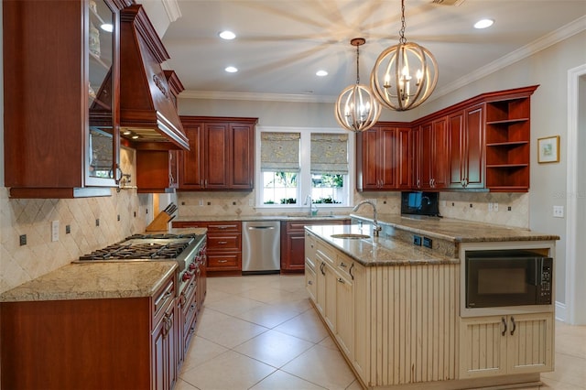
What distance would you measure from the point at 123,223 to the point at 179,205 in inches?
104

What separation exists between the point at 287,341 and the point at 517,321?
1853 mm

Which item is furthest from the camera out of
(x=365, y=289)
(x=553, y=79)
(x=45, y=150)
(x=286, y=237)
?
(x=286, y=237)

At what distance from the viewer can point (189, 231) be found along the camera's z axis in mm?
4051

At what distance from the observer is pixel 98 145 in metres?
1.84

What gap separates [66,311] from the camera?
1.67 metres

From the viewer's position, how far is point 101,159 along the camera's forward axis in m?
1.88

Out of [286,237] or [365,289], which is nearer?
[365,289]

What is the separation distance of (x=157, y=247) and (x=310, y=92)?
407cm

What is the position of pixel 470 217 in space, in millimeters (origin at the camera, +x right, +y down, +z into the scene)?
(2615, 331, 5117)

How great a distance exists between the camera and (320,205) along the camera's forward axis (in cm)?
630

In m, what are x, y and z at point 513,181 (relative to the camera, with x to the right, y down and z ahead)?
(2.73, -0.16, 4.29)

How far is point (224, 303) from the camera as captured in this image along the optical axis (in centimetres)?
421

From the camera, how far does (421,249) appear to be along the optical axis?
271 centimetres

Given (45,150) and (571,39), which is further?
(571,39)

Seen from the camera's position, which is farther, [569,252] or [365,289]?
[569,252]

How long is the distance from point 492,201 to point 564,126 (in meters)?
1.32

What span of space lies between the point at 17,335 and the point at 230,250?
385 cm

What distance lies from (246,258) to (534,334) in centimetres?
394

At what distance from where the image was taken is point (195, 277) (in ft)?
10.7

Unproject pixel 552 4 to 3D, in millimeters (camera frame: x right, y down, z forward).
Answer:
(2331, -1714, 3113)

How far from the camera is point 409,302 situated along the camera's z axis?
2.31m

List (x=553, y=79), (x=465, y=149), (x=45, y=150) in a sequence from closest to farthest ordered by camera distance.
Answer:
(x=45, y=150)
(x=553, y=79)
(x=465, y=149)
